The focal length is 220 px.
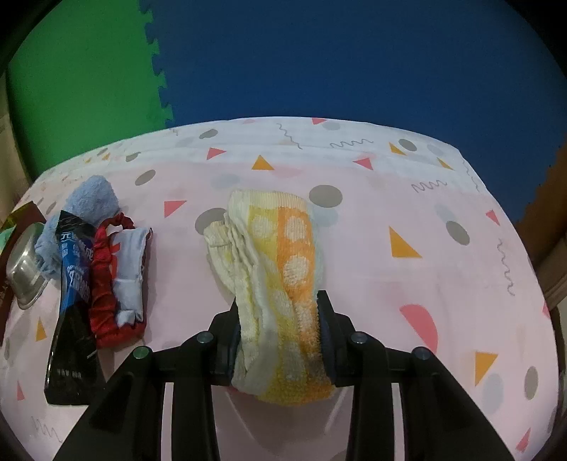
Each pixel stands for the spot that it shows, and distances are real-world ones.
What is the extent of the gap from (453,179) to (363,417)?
1.020ft

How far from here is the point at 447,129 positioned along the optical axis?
0.28 meters

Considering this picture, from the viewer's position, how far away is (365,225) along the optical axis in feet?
0.55

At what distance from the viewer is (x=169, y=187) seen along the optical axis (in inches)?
8.34

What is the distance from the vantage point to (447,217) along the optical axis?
0.18m

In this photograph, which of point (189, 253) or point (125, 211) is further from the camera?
point (125, 211)

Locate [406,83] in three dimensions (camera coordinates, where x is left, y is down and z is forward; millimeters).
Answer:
(-206, -259, 246)

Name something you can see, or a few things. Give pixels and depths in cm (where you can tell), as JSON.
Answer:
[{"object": "pink patterned tablecloth", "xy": [408, 213], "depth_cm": 17.8}, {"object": "folded pale cloth", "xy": [131, 270], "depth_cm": 12.8}, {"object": "red scrunchie", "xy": [103, 284], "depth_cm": 11.0}, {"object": "blue towel", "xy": [92, 202]}]

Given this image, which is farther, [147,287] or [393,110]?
[393,110]

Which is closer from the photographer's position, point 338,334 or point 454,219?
point 338,334

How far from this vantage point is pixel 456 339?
10.0cm

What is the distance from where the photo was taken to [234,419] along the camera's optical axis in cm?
8.3

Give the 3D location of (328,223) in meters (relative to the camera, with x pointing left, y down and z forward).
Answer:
(-0.037, -0.013, 0.169)

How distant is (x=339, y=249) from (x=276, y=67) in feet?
1.00

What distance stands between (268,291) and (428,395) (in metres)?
0.08

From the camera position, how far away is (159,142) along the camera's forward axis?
300mm

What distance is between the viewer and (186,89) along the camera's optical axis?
29.7 cm
